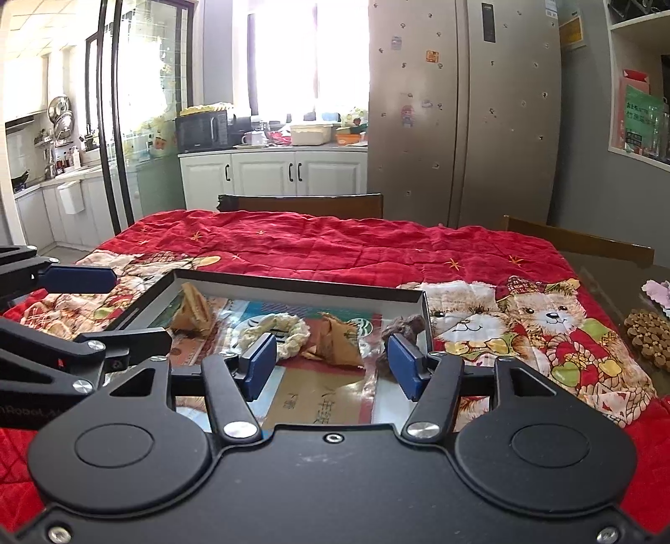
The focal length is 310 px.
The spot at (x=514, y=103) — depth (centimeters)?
About 108.0 cm from the camera.
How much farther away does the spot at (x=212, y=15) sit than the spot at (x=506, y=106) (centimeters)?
Roughly 67.1 cm farther from the camera.
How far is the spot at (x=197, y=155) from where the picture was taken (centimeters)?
Its depth is about 192.9 cm.
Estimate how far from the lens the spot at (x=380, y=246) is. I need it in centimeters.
That's 53.1 cm.
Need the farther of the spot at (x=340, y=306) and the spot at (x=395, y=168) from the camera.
That's the spot at (x=395, y=168).
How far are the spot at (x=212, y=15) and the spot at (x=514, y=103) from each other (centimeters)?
Looks like 230.0 cm.
